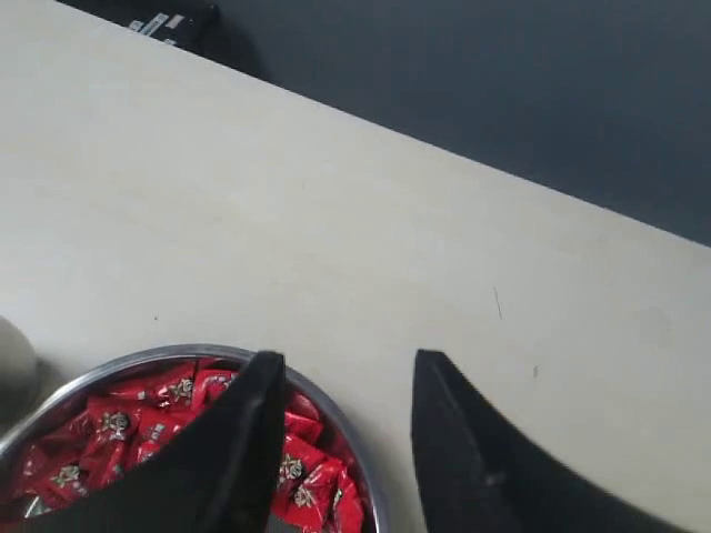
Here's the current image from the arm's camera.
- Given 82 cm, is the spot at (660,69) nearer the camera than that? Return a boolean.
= true
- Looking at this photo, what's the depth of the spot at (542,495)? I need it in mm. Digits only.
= 67
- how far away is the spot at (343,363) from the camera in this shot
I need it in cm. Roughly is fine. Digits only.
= 39
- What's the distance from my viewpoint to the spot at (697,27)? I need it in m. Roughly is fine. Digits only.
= 0.56
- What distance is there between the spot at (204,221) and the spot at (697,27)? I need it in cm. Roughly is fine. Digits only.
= 52
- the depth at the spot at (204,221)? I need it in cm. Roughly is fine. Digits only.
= 45
